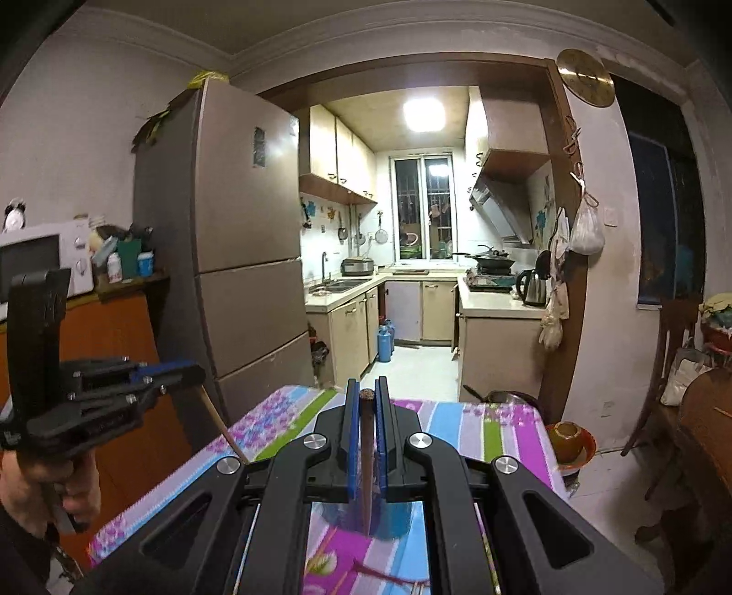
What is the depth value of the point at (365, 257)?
125.9 inches
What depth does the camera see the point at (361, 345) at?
91.3 inches
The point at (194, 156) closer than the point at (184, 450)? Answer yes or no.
yes
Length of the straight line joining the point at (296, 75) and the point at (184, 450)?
76.8 inches
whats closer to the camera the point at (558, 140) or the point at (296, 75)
the point at (558, 140)
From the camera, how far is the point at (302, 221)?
94.6 inches
